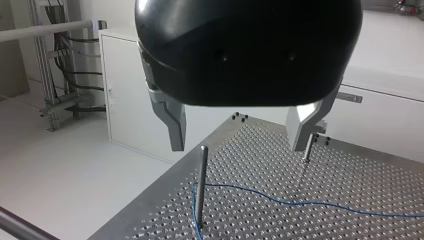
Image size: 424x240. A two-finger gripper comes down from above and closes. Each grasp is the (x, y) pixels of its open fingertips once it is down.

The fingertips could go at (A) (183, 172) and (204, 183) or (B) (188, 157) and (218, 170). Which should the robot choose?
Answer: B

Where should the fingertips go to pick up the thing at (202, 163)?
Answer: [[192, 170], [212, 157]]

